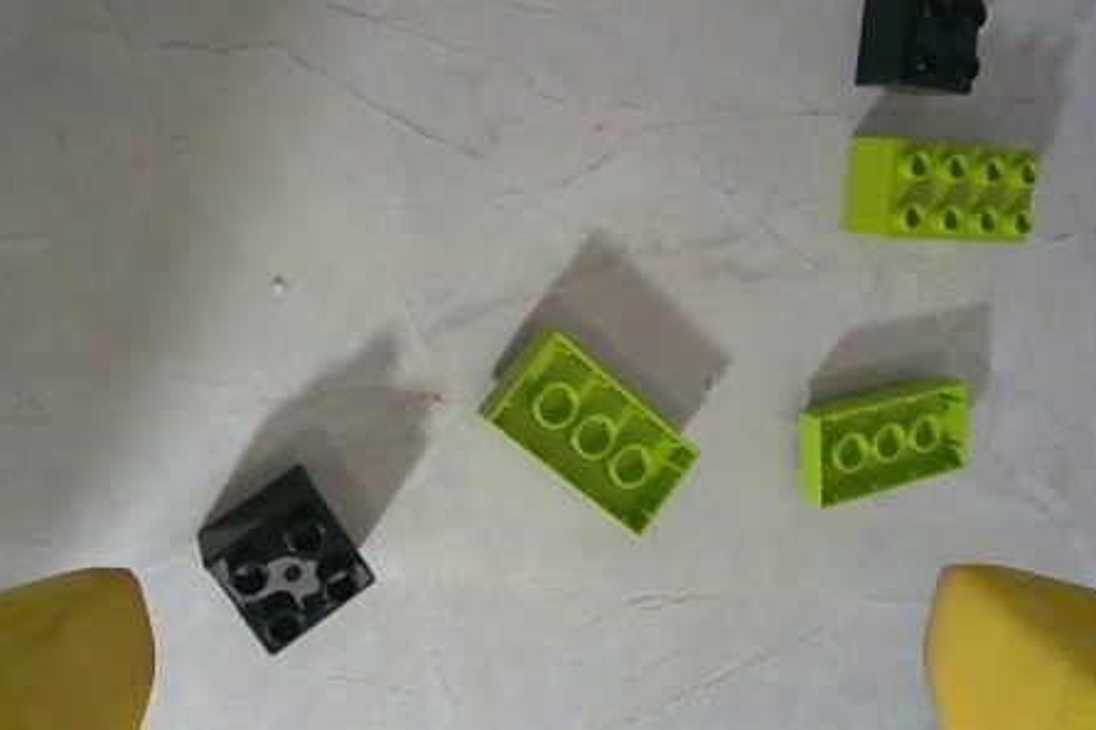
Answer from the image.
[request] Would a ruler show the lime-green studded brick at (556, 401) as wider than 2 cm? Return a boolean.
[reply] true
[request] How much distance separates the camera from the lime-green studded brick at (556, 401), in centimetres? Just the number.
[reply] 27.3
